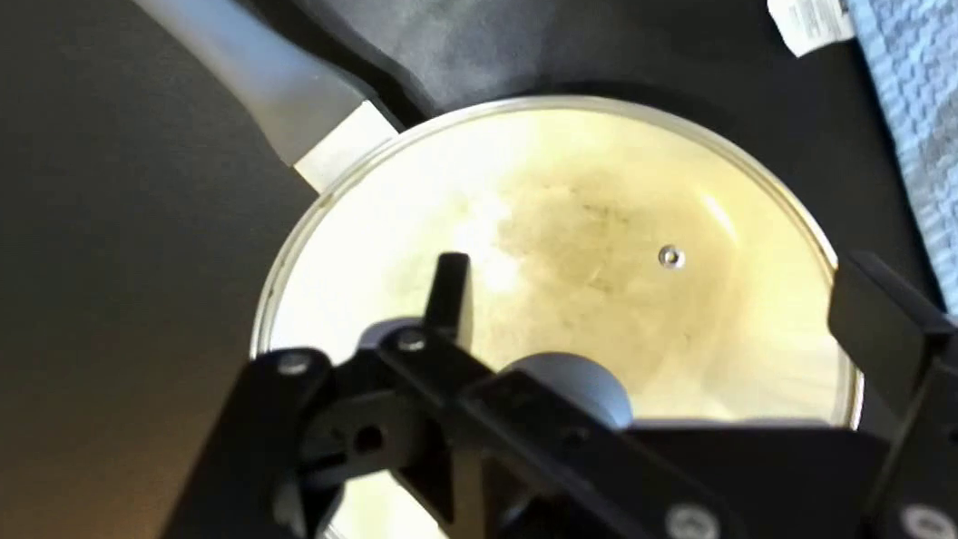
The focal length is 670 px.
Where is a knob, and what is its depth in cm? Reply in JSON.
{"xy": [581, 382], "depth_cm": 26.0}
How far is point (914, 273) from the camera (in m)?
0.362
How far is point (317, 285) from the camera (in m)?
0.312
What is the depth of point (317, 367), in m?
0.106
